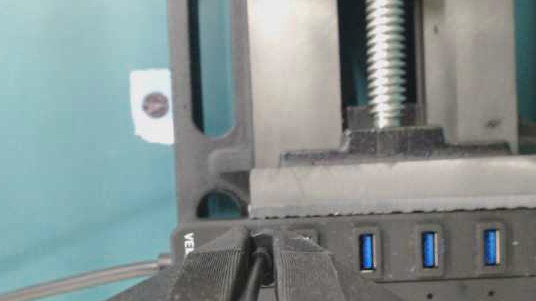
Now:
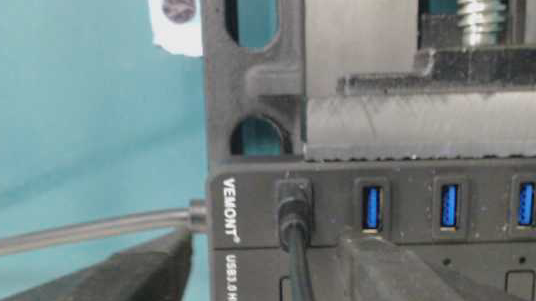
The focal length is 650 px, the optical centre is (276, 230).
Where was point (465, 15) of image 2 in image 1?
[374, 105]
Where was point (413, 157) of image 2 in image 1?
[335, 214]
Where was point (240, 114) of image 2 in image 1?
[205, 189]
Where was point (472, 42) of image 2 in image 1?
[381, 125]
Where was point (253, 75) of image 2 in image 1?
[215, 157]
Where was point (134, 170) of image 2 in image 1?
[117, 238]
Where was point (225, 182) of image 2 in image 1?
[186, 236]
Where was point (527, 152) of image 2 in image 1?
[426, 208]
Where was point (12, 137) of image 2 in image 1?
[16, 212]
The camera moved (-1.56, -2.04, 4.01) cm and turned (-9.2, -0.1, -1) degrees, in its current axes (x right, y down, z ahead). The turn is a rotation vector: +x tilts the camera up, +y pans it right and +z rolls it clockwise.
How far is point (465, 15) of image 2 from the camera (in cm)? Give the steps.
In image 1: (374, 105)
Lens distortion: small
With the camera's turn undone = (374, 105) rotated by (9.2, 0.1, 1) degrees = (383, -6)
Disparity in x = 383 - 465 = -82 px
Pixels from centre = 383 - 276 = 107 px
Depth = (focal length × move right - pixels from centre × move ahead) / disparity = (650 × (-1.56) - 107 × 4.01) / (-82) = (-1014 - 429.07) / (-82) = -1443.07 / (-82) = 17.6 cm
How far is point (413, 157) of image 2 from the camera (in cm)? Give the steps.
In image 1: (335, 214)
Lens distortion: small
With the camera's turn undone = (335, 214) rotated by (9.2, 0.1, 1) degrees = (338, 109)
Disparity in x = 338 - 413 = -75 px
Pixels from centre = 338 - 276 = 62 px
Depth = (focal length × move right - pixels from centre × move ahead) / disparity = (650 × (-1.56) - 62 × 4.01) / (-75) = (-1014 - 248.62) / (-75) = -1262.62 / (-75) = 16.8 cm
